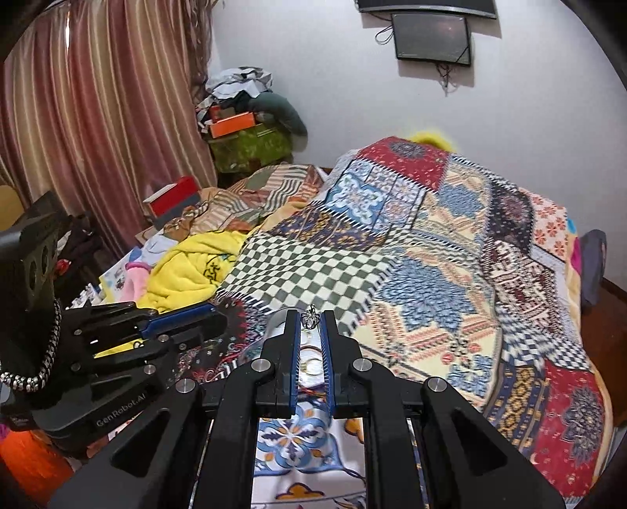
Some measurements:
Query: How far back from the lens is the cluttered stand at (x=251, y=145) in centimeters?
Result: Approximately 139.2 centimetres.
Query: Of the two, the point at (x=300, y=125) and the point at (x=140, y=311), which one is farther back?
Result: The point at (x=300, y=125) is further away.
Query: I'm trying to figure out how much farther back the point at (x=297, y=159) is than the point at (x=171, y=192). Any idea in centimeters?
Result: The point at (x=297, y=159) sits 73.8 centimetres further back.
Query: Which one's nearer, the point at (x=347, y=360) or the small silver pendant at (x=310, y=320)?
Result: It's the point at (x=347, y=360).
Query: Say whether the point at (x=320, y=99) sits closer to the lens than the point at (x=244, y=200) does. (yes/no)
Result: No
